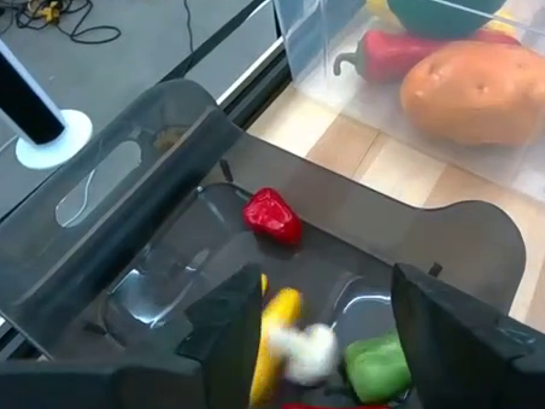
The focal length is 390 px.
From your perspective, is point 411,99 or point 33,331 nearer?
point 33,331

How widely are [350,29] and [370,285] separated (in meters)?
0.15

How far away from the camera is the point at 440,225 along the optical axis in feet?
0.53

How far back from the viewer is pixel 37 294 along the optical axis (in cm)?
17.8

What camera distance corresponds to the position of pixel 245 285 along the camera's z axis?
3.55 inches

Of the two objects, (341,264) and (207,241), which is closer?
(341,264)

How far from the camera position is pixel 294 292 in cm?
21.1

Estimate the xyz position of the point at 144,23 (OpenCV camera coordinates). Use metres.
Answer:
(-0.618, -0.874, 1.926)

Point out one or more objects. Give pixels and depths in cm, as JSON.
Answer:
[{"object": "bin", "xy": [146, 196], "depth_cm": 23.7}]

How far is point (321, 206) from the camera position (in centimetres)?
21.9

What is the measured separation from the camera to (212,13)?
1.88 metres

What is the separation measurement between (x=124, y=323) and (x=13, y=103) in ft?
4.44

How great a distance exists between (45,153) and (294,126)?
58.66 inches

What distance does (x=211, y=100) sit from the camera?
214 mm

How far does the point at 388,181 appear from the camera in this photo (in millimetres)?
257

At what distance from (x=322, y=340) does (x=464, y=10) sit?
6.46 inches

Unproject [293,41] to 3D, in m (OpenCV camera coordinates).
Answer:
(0.015, -0.109, 0.263)

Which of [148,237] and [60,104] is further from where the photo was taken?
[60,104]
